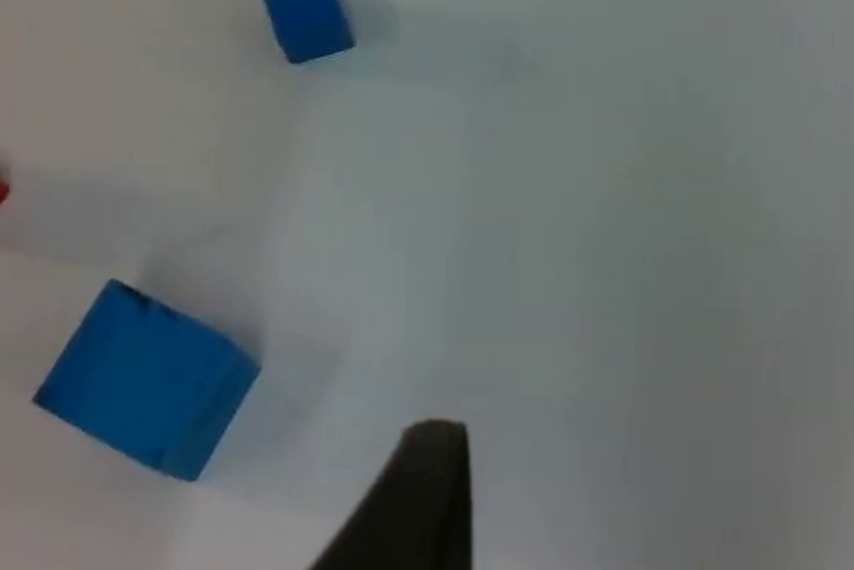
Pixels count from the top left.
To fit around the small blue block at pixel 144,377, the fingers should spread 6.3 centimeters.
